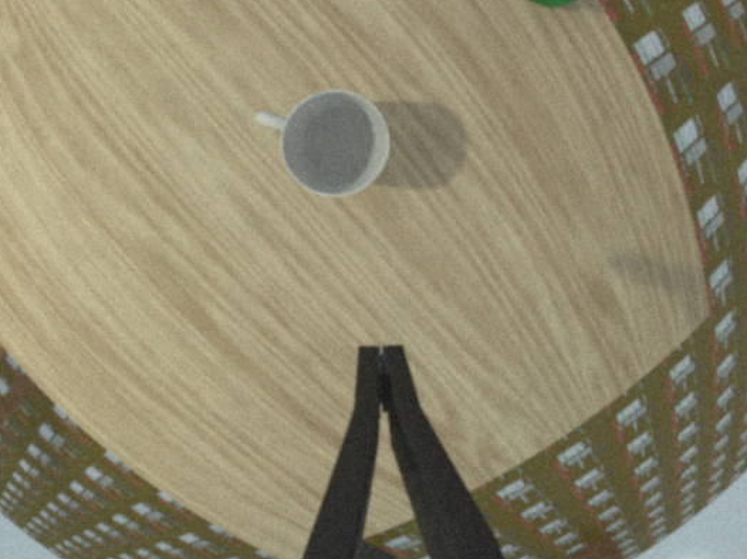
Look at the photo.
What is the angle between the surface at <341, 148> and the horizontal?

Roughly 0 deg

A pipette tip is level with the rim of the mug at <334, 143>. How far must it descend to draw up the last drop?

Roughly 0.07 m

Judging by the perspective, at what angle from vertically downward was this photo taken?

Roughly 23 deg

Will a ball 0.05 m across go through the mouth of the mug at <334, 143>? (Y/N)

Y

